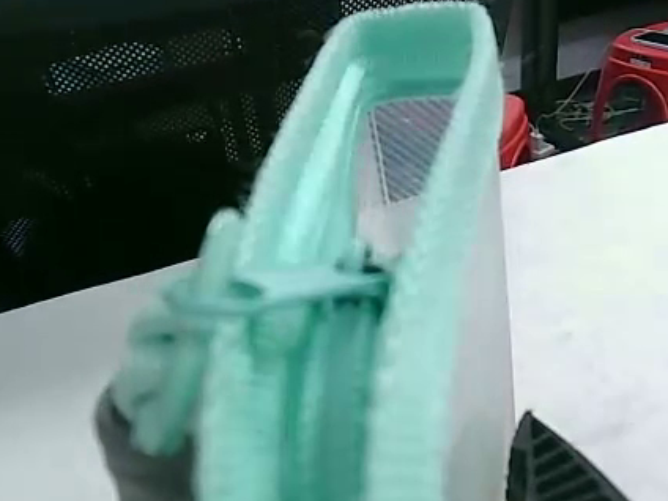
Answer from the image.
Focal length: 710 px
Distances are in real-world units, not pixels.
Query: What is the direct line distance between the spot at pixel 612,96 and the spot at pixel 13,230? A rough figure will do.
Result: about 141 centimetres
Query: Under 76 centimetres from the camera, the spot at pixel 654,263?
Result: yes
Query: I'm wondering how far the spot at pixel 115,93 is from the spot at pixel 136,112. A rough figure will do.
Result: about 2 centimetres
